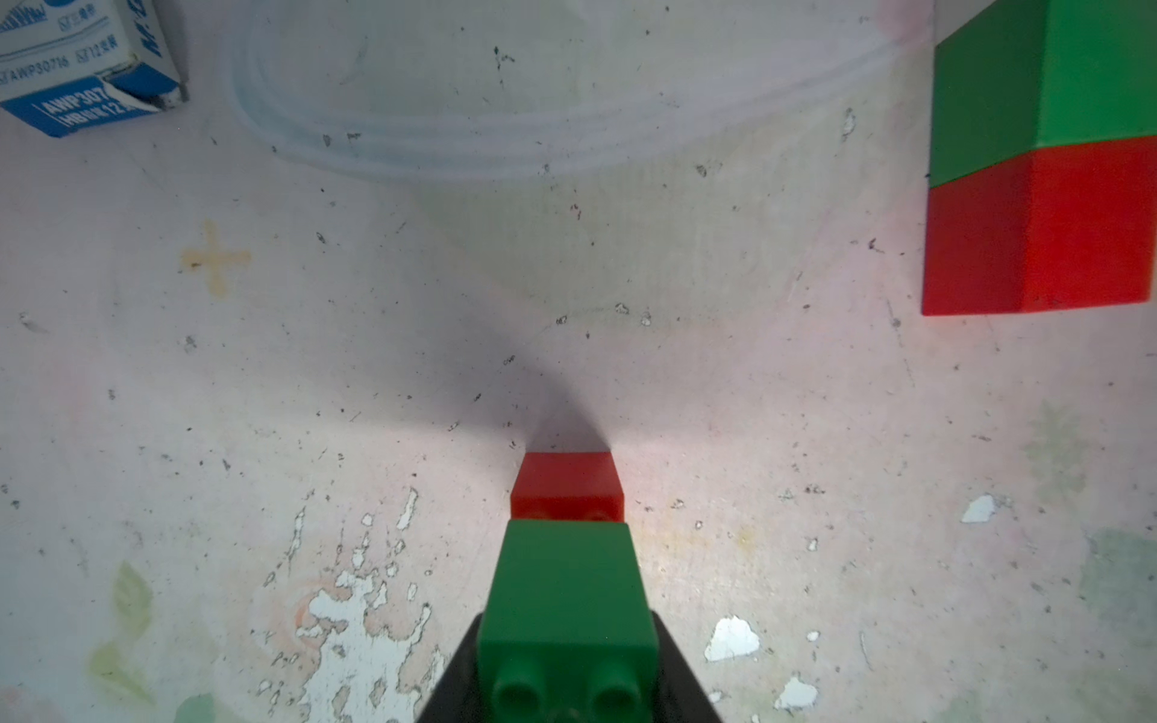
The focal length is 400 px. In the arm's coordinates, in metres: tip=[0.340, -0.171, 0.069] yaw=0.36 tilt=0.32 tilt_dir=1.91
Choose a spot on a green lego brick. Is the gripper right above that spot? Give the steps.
Green lego brick: at (568, 641)
Spot straight below the gripper: (565, 508)
Offset right in the image ≈ 0.000 m
Offset up in the image ≈ 0.015 m, ignoring height (the point only appears below the landing spot because of the viewpoint)
Image right, in the arm's axes = (cos(yaw), sin(yaw)) = (cos(0.36), sin(0.36)) = (0.936, 0.352)
Image up, in the arm's axes = (-sin(yaw), cos(yaw)) = (-0.352, 0.936)
Move = offset right × image right + offset up × image up = 0.000 × (0.936, 0.352) + 0.015 × (-0.352, 0.936) = (-0.005, 0.014) m
Goal = tip + move = (0.340, -0.171) + (-0.005, 0.014) = (0.335, -0.157) m
Distance to move = √((-0.005)² + 0.014²) = 0.015 m
Lined up (within 0.02 m)? 0.015 < 0.02, so yes
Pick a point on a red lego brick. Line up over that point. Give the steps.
Red lego brick: at (1042, 229)
Spot straight below the gripper: (565, 508)
Offset right in the image ≈ 0.124 m
Offset up in the image ≈ 0.085 m
Image right, in the arm's axes = (cos(yaw), sin(yaw)) = (cos(0.36), sin(0.36)) = (0.936, 0.352)
Image up, in the arm's axes = (-sin(yaw), cos(yaw)) = (-0.352, 0.936)
Move = offset right × image right + offset up × image up = 0.124 × (0.936, 0.352) + 0.085 × (-0.352, 0.936) = (0.086, 0.123) m
Goal = tip + move = (0.340, -0.171) + (0.086, 0.123) = (0.426, -0.048) m
Distance to move = √(0.086² + 0.123²) = 0.150 m
Already lined up (within 0.02 m)? 0.150 ≥ 0.02, so no
